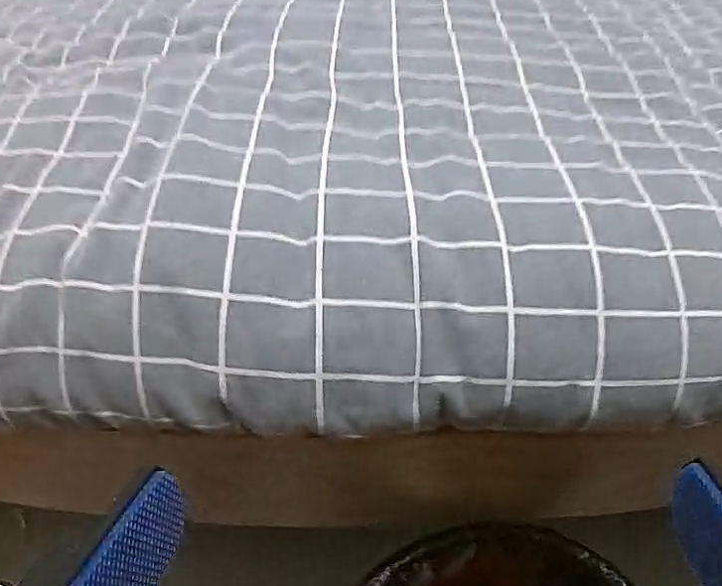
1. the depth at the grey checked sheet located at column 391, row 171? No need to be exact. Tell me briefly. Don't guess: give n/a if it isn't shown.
Its depth is about 14 inches.
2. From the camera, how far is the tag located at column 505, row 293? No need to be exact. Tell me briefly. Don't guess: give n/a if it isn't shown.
n/a
